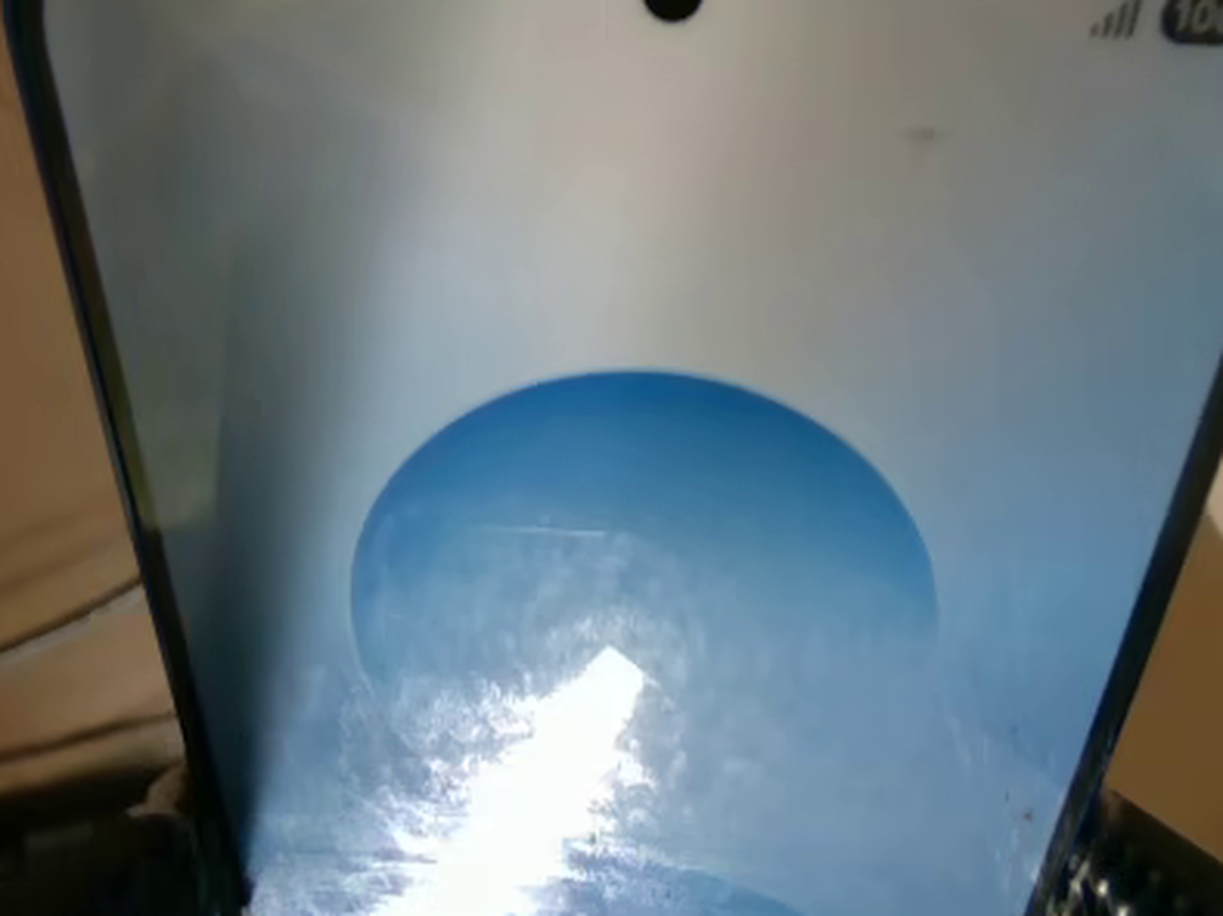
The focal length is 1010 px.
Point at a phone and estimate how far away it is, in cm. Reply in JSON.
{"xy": [681, 265], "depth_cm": 6.2}
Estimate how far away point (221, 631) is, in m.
0.08
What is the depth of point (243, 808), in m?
0.09
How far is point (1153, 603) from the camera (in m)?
0.07
